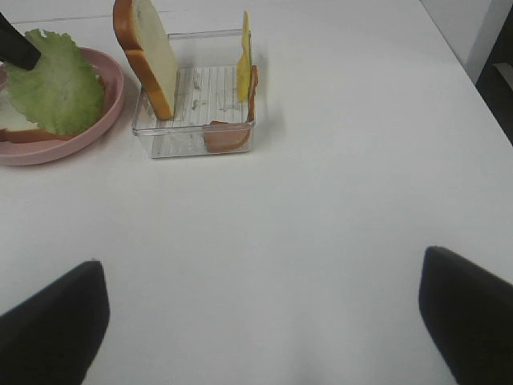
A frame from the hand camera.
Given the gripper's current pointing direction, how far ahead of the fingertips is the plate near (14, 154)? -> 31.9 centimeters ahead.
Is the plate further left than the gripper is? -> Yes.
